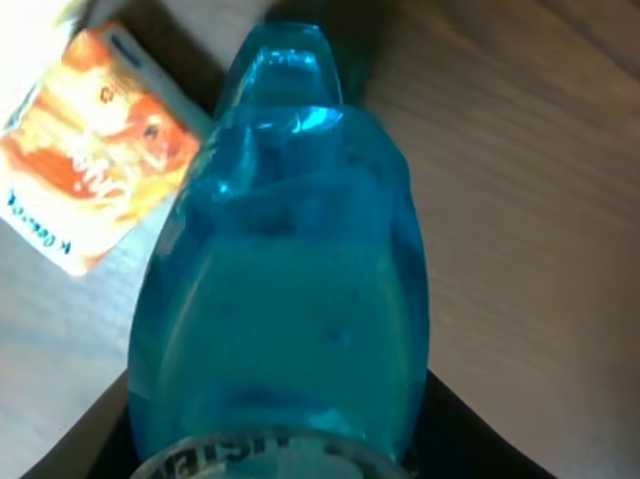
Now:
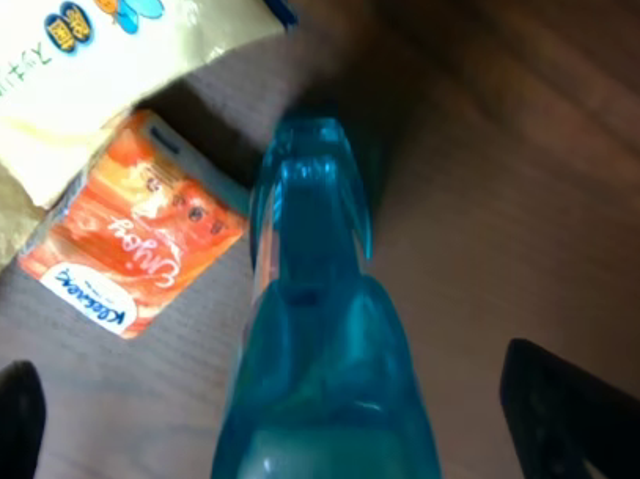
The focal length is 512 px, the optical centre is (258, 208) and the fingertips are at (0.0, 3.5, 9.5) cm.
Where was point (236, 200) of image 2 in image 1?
[197, 122]
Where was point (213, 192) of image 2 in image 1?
[172, 110]
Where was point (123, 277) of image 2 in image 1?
[71, 199]
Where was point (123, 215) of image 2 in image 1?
[75, 131]
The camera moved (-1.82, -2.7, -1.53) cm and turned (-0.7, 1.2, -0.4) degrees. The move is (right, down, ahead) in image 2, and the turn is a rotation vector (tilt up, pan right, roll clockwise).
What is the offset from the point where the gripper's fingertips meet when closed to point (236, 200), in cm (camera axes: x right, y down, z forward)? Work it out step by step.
Match in image 1: (197, 122)
Lens distortion: small
Corrected for the turn = (197, 122) rotated by (0.7, -1.2, 0.4) degrees = (187, 115)
Shift in y = 115 - 200 = -85 px
Pixels from centre = 115 - 208 = -93 px
Depth = (focal length · move down - pixels from centre · move ahead) / shift = (512 · (-2.7) - (-93) · (-1.53)) / (-85) = (-1382.4 - 142.29) / (-85) = -1524.69 / (-85) = 17.9 cm
Right of the camera = (x - centre x) · depth / focal length = (236 - 258) · 17.9 / 512 = -0.8 cm
Down from the camera = (y - centre y) · depth / focal length = (200 - 208) · 17.9 / 512 = -0.3 cm
Offset = (right, down, depth) - fingertips = (-0.8, -0.3, 17.9) - (0.0, 3.5, 9.5) = (-0.8, -3.8, 8.4) cm
Between the fingers? no
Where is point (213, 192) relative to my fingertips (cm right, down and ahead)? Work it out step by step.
Match in image 1: (172, 110)
Lens distortion: small
Corrected for the turn = (172, 110) rotated by (0.7, -1.2, 0.4) degrees = (161, 102)
Shift in y = 102 - 192 = -90 px
Pixels from centre = 102 - 208 = -106 px
Depth = (focal length · move down - pixels from centre · move ahead) / shift = (512 · (-2.7) - (-106) · (-1.53)) / (-90) = (-1382.4 - 162.18) / (-90) = -1544.58 / (-90) = 17.2 cm
Right of the camera = (x - centre x) · depth / focal length = (213 - 258) · 17.2 / 512 = -1.5 cm
Down from the camera = (y - centre y) · depth / focal length = (192 - 208) · 17.2 / 512 = -0.5 cm
Offset = (right, down, depth) - fingertips = (-1.5, -0.5, 17.2) - (0.0, 3.5, 9.5) = (-1.5, -4.0, 7.7) cm
Between the fingers? no
